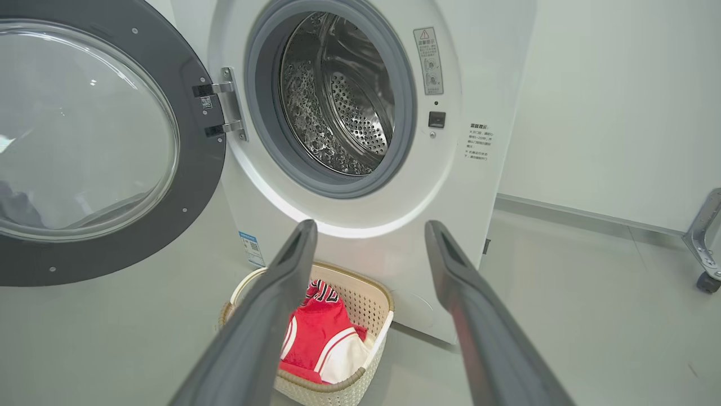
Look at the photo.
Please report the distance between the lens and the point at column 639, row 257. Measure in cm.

72cm

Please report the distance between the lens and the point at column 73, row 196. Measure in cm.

35cm

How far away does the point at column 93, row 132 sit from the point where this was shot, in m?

0.35m

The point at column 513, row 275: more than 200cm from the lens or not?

No

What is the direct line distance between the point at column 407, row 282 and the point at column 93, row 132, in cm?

50cm

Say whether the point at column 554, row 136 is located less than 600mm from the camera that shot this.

No

